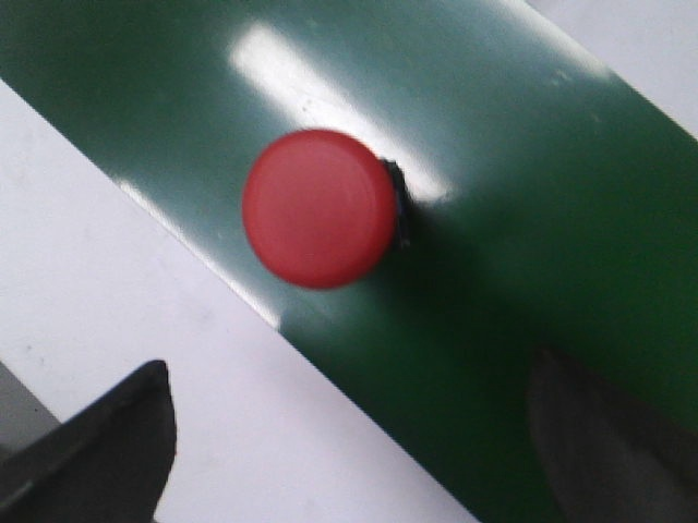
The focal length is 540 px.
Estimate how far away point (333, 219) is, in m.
0.104
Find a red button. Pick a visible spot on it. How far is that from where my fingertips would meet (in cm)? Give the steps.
Where the fingertips would meet: at (359, 396), depth ~ 11.7 cm
Red button: at (319, 196), depth ~ 10.4 cm
Forward = object depth - fingertip depth = 10.4 - 11.7 = -1.3 cm
Right of the fingertips ~ -0.8 cm
Down from the fingertips ~ -4.2 cm
Distance = sqrt(forward**2 + right**2 + down**2) = sqrt((-1.3)**2 + (-0.8)**2 + (-4.2)**2) = 4.5 cm
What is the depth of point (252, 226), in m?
0.108
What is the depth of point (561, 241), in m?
0.191
